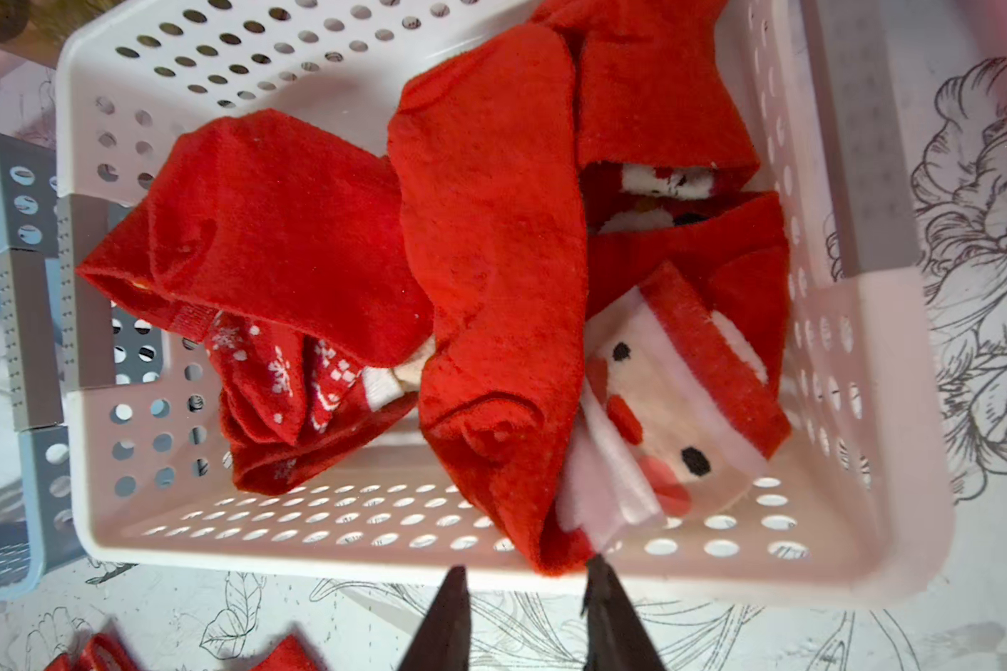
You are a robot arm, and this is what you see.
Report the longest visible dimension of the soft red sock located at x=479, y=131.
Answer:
15.9 cm
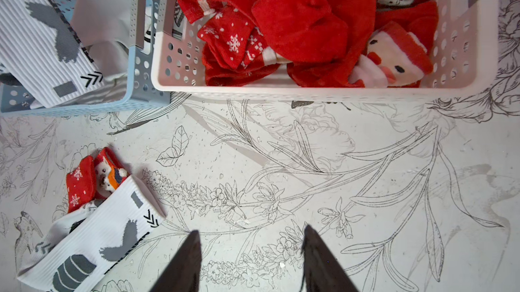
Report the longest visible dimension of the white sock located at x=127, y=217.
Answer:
20.3 cm
